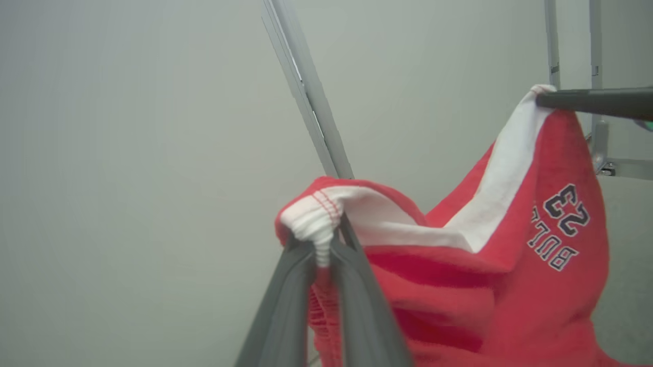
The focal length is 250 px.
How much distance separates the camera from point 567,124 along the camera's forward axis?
188 mm

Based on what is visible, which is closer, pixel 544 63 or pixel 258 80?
pixel 258 80

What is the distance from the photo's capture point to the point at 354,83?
632 mm

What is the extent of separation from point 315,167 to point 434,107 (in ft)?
1.349

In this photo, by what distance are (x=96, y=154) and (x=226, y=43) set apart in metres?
0.304

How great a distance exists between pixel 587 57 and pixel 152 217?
152.6cm

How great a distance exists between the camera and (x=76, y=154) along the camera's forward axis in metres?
0.411

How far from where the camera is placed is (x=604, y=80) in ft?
3.106

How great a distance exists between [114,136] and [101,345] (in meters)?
0.403

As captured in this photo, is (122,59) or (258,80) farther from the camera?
(258,80)

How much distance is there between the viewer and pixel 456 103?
794 mm

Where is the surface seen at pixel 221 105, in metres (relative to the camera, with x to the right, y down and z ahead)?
(-0.210, -0.143, 0.505)

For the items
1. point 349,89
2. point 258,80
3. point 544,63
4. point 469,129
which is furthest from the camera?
point 544,63

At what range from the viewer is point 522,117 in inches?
7.44

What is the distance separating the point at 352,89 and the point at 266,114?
0.225 m

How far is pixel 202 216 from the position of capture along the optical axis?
521mm

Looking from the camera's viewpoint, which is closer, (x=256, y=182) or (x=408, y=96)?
(x=256, y=182)

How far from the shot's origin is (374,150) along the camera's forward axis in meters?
0.695

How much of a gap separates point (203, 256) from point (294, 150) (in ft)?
0.975

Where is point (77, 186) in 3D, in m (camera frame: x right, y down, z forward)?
(-0.426, 0.015, 0.419)

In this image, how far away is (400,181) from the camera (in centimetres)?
75.4

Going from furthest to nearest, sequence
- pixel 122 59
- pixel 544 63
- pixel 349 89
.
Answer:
pixel 544 63, pixel 349 89, pixel 122 59

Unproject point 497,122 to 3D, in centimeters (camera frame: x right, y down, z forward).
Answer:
(59.8, -19.5, 89.6)
